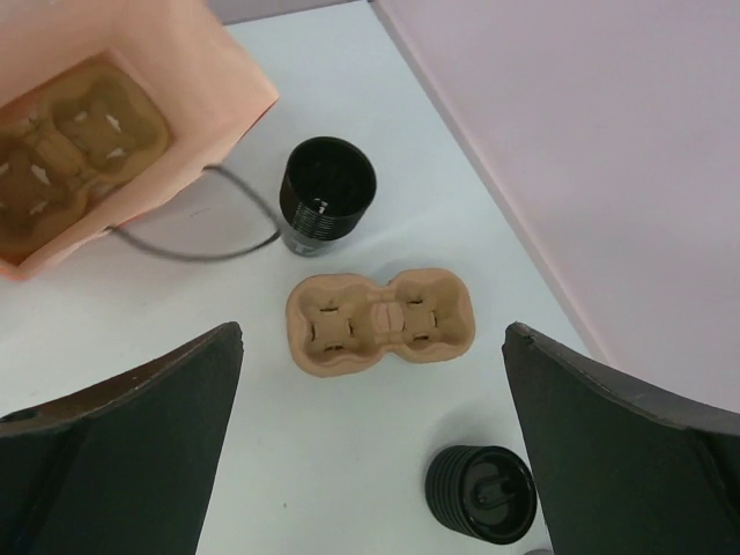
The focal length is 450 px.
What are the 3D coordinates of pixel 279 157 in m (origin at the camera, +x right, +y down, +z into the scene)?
(-0.124, -0.158, 0.582)

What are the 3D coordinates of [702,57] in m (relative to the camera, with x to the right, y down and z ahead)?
(0.307, -0.209, 0.419)

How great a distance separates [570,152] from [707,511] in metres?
0.581

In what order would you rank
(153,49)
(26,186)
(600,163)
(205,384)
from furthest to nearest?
(600,163), (26,186), (153,49), (205,384)

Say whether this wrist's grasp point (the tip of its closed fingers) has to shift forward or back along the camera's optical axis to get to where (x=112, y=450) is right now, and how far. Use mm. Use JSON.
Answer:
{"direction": "back", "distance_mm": 72}

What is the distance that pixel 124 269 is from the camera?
48.2cm

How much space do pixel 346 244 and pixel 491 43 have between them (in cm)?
33.2

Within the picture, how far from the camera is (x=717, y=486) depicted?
0.057 metres

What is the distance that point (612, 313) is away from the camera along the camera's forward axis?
0.622m

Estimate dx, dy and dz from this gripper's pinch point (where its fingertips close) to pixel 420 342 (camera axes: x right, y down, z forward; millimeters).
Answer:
(54, 56, 378)

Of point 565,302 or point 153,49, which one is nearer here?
point 153,49

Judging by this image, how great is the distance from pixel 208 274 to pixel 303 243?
4.56 inches

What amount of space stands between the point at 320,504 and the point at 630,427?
46.1 centimetres

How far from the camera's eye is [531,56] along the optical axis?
55.8 cm

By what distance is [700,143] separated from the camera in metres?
0.450

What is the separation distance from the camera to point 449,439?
540 millimetres

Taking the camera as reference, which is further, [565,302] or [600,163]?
[565,302]

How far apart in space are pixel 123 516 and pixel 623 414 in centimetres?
9.1

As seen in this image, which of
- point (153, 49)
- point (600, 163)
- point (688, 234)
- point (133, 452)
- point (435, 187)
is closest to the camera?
point (133, 452)

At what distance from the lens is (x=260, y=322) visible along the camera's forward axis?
0.511 metres

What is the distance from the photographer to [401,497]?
0.501 metres

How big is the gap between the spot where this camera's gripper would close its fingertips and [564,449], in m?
0.068

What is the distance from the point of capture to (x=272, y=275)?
0.532m

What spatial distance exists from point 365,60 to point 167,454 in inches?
27.23

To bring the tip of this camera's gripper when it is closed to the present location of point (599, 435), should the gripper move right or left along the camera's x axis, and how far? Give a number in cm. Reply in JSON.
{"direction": "right", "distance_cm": 4.5}

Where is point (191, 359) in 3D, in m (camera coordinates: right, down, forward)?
(-0.045, 0.019, 0.110)

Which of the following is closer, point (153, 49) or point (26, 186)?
point (153, 49)
